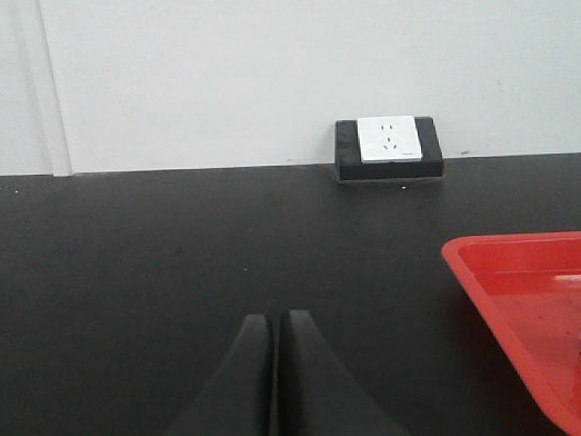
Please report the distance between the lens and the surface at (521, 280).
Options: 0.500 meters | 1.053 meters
0.500 meters
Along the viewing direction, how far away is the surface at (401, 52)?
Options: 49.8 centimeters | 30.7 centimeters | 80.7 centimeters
80.7 centimeters
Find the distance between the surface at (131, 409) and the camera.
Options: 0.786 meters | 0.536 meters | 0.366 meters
0.366 meters
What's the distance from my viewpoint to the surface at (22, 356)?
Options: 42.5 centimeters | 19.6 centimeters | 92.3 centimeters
42.5 centimeters
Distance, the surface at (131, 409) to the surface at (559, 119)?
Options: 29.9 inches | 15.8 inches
29.9 inches
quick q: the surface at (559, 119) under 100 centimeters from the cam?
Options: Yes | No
Yes
